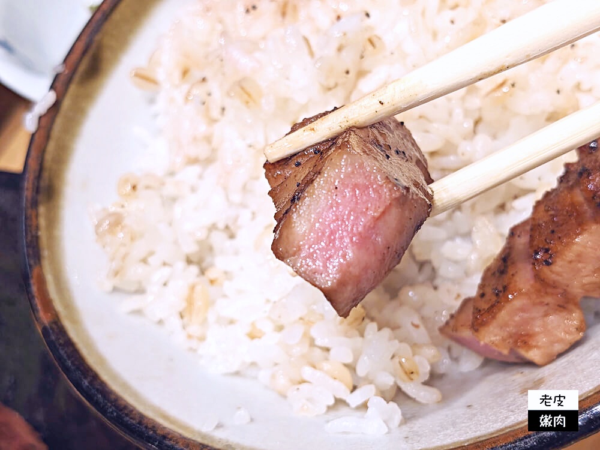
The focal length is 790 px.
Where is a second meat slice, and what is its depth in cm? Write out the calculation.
Position in the image: (349, 208)
Opposite edges: (311, 284), (394, 120)
Size in the image = sqrt((394 - 311)^2 + (284 - 120)^2) = 184 px
Actual size ≈ 3.4 cm
Depth = focal length * actual size / size in the image = 790 * 3.4 / 184 = 14.6 cm
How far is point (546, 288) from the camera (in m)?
0.166
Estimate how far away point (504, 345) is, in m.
0.170
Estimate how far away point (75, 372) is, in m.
0.170
